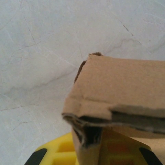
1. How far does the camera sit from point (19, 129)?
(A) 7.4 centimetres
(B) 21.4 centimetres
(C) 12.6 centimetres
C
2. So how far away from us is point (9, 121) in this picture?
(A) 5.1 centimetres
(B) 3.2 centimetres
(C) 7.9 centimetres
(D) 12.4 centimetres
D
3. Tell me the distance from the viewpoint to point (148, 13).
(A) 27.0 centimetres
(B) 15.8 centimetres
B
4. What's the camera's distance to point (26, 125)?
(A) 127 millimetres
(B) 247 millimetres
A
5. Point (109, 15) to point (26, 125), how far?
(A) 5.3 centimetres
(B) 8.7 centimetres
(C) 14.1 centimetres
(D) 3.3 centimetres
C
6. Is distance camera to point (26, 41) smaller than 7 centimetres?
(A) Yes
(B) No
B
